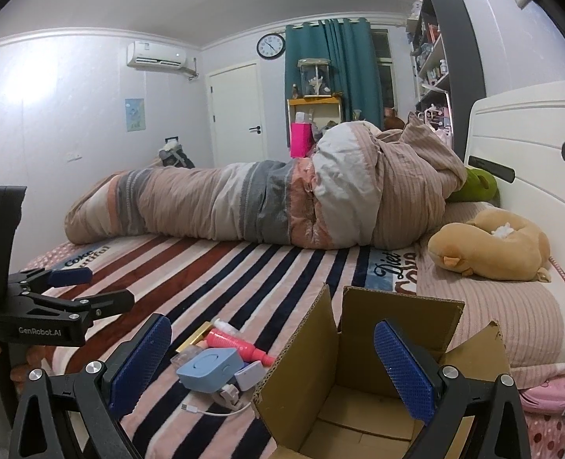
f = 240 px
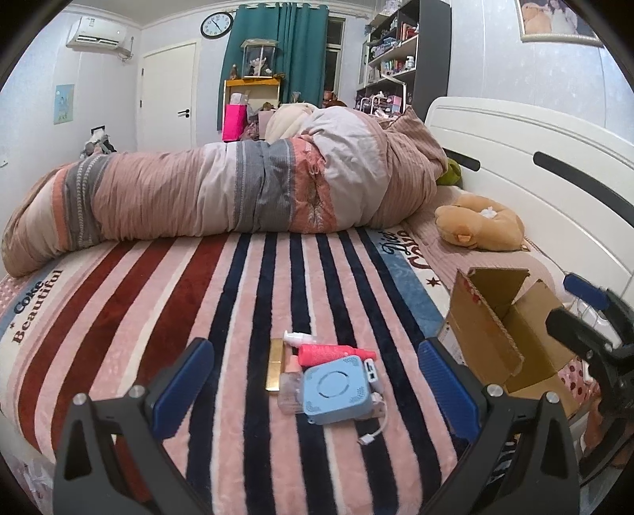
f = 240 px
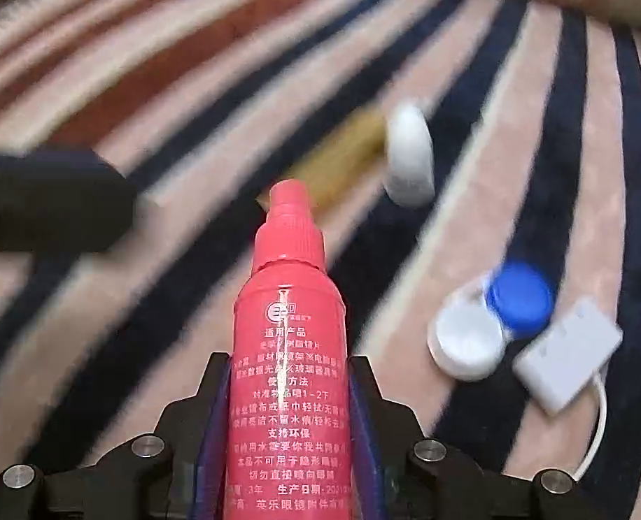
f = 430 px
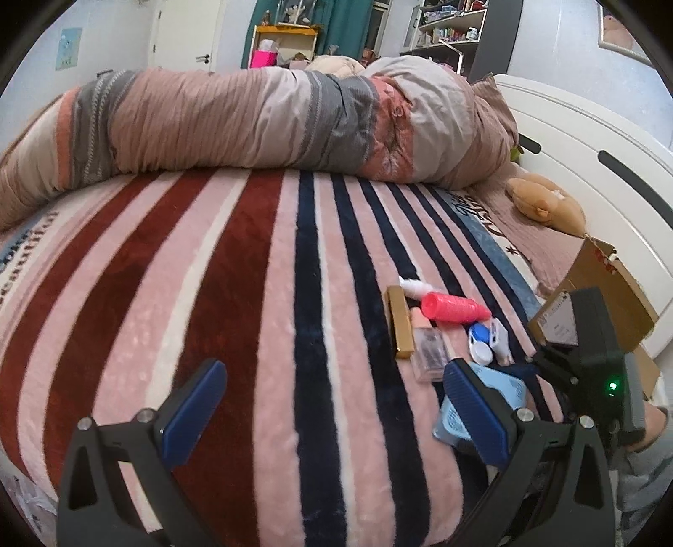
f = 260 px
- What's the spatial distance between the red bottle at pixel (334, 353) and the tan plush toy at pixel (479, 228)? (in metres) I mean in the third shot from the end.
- 0.47 m.
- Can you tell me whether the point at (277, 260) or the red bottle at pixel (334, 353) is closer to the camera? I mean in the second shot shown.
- The red bottle at pixel (334, 353).
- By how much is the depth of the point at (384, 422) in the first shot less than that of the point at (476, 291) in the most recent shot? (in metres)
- 0.14 m.
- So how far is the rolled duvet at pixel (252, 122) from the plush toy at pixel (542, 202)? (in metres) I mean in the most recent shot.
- 0.66 m.
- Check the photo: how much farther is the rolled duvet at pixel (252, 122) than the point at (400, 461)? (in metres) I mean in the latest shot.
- 0.24 m.
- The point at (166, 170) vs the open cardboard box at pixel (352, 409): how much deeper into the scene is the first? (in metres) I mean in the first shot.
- 0.59 m.
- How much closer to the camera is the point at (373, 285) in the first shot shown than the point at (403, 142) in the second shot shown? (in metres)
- 0.08 m.
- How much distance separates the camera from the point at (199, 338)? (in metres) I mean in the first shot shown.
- 0.38 m.
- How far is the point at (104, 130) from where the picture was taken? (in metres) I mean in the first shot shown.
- 1.86 m.
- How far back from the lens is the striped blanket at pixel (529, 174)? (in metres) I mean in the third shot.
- 0.22 m.
